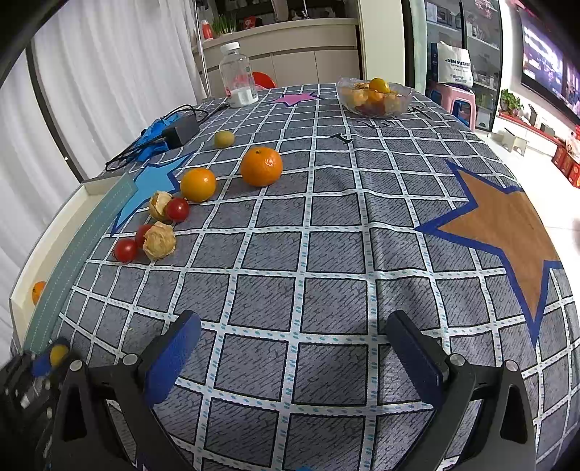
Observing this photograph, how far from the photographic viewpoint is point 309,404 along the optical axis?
0.090 metres

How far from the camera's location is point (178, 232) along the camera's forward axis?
0.597 feet

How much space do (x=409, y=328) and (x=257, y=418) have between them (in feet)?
0.280

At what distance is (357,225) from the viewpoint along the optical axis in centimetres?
15.4

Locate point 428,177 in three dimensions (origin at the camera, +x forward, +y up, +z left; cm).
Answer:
(17.9, 6.7, -13.1)

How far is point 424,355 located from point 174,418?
13.2 cm

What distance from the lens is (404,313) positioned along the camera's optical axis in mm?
96

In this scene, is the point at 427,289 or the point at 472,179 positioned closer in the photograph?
the point at 427,289

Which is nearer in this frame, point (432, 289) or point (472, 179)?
point (432, 289)

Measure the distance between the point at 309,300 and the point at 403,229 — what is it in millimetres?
85

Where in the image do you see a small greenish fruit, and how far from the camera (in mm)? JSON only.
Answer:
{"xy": [223, 138], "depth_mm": 264}

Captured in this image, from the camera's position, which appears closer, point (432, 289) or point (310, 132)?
point (432, 289)

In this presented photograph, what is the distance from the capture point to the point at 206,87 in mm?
1202

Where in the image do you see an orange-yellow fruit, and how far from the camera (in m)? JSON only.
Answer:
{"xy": [198, 183], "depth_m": 0.184}

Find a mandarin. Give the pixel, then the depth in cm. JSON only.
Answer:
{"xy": [260, 166], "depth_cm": 18.3}

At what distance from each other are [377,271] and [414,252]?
3.2cm

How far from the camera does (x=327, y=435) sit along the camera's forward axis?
0.078 m

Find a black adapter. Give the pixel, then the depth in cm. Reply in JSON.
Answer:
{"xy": [181, 130], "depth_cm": 31.4}

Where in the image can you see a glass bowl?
(373, 98)

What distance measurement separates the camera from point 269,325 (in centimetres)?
11.9

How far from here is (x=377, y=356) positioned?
0.099m

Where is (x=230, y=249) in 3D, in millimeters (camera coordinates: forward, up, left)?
(158, -1, 45)

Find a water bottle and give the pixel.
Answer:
(237, 74)
